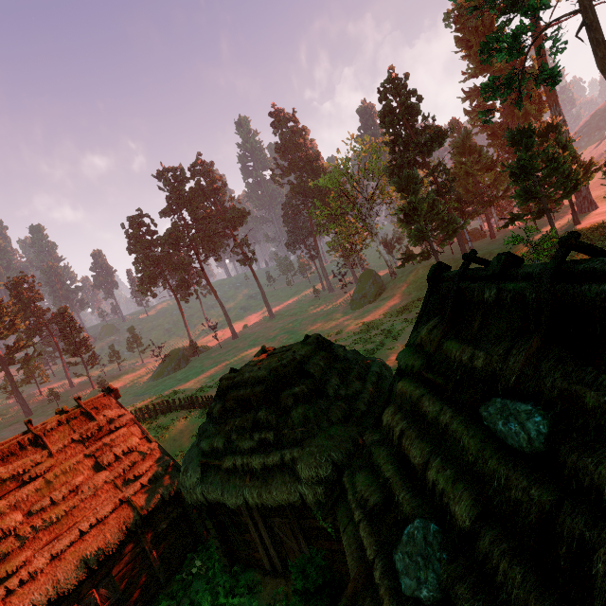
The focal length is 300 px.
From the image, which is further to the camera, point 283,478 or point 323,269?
point 323,269

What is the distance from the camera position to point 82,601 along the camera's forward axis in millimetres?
10625

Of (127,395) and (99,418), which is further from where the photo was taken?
(127,395)

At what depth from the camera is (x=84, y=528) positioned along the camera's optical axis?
1110 centimetres

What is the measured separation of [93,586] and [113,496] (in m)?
2.75

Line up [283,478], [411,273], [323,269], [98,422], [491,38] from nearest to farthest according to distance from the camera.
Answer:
1. [283,478]
2. [98,422]
3. [491,38]
4. [411,273]
5. [323,269]

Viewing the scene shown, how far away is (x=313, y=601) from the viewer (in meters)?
5.88

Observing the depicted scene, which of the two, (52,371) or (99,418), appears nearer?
(99,418)

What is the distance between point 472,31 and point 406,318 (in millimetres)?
51828

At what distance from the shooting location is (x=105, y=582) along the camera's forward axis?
11.2 metres

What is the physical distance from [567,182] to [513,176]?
4.07m

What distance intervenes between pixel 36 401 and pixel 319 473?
74.0 m

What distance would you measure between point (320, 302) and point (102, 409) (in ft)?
179

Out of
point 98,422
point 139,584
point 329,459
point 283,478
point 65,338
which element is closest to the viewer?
point 329,459

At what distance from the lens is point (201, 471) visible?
10.1 m

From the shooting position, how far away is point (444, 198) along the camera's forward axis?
37.2 m

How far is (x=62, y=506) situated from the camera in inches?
453

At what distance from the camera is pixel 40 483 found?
38.8ft

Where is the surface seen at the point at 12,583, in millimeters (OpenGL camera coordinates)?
(-9114, -8817, -9516)

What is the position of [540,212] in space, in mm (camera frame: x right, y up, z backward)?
(21968, 8375, -28062)

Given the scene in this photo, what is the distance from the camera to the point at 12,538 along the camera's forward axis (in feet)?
34.1

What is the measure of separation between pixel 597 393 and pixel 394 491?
363 cm

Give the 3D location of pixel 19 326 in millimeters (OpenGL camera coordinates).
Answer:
(-47762, -3907, -51031)
